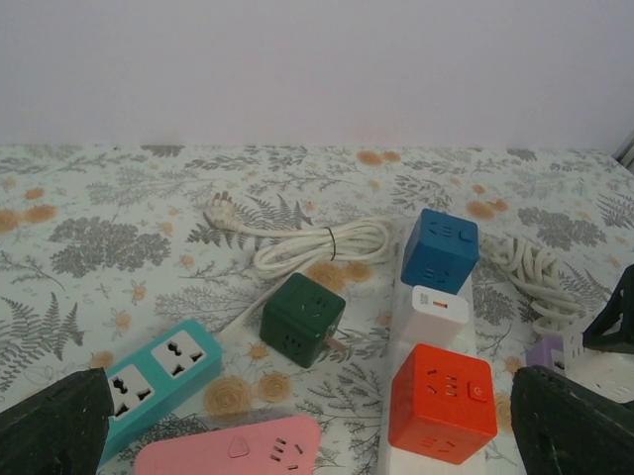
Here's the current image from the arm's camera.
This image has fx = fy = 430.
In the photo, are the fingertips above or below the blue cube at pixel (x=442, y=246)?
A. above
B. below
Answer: B
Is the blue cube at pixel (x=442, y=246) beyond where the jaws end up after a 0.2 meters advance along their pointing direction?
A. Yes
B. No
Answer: A
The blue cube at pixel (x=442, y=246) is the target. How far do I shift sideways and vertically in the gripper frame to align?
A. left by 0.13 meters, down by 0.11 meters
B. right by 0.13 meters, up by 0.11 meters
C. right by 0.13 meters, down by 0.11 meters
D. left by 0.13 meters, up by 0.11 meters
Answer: C
